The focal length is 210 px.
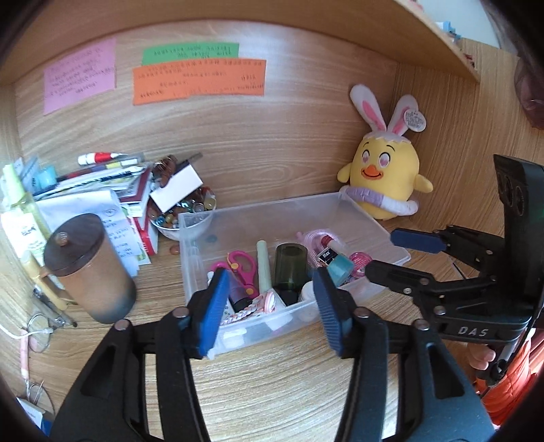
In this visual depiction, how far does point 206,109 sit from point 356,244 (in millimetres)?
320

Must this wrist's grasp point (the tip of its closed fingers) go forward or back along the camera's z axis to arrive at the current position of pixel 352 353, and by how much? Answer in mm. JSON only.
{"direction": "back", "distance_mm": 69}

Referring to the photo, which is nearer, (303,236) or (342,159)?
(303,236)

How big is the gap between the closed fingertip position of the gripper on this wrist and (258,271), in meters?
0.133

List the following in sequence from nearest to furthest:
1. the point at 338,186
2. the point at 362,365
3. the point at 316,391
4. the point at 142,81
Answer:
the point at 362,365
the point at 316,391
the point at 142,81
the point at 338,186

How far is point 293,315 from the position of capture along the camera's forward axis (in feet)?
0.562

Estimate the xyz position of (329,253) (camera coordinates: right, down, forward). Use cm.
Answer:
(7.5, 4.3, 26.1)

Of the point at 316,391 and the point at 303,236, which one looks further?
the point at 303,236

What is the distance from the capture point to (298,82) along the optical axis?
30.3 cm

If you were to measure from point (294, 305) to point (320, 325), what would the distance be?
8.8 cm

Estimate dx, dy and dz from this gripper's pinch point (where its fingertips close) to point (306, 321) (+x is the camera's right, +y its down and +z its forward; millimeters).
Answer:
(38, 76, 76)

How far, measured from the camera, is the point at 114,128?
0.230m

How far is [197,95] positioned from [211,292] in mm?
293

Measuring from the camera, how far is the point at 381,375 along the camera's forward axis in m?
0.043

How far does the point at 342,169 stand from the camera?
1.457 ft

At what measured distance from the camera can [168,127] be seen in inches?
10.69

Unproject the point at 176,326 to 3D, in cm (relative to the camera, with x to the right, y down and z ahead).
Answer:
(-3.6, 4.0, 6.5)

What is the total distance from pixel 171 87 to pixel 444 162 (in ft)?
1.647

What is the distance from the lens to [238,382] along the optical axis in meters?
0.162

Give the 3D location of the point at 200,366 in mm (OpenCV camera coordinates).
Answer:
(-75, 153, 170)

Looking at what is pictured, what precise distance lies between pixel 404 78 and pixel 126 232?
1.966 ft

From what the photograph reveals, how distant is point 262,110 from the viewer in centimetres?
31.6

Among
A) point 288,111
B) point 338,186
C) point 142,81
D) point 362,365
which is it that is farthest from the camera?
point 338,186

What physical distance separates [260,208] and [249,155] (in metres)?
0.124

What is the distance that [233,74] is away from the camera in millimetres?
261

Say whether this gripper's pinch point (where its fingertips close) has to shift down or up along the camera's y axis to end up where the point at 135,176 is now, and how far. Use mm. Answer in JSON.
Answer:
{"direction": "up", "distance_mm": 85}

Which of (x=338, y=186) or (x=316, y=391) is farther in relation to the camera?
(x=338, y=186)
